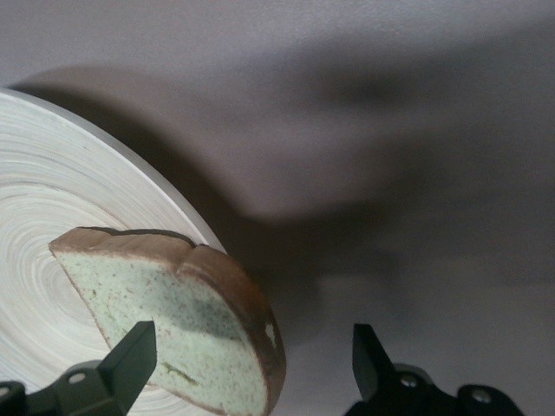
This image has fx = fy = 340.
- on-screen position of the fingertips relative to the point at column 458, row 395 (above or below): above
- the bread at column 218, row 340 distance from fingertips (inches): 0.8
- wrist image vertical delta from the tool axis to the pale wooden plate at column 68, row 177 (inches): up: 2.9
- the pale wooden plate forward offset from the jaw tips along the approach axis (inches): 1.5
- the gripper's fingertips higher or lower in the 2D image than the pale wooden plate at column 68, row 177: lower
